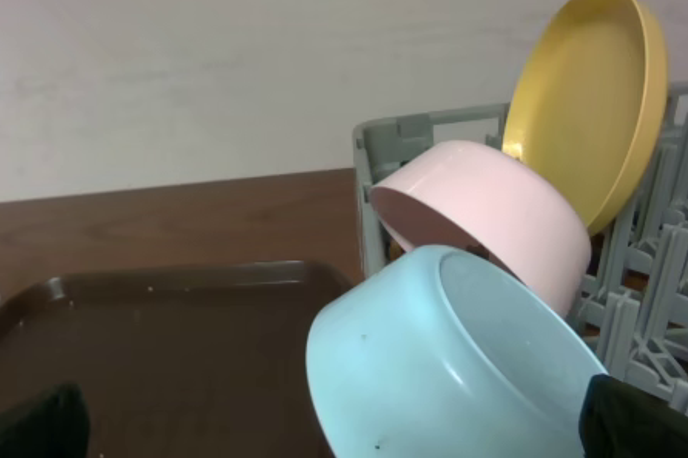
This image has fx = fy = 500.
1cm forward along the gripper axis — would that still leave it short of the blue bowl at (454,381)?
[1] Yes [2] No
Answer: [1] Yes
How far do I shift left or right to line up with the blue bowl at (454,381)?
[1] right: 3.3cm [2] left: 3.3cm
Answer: [1] right: 3.3cm
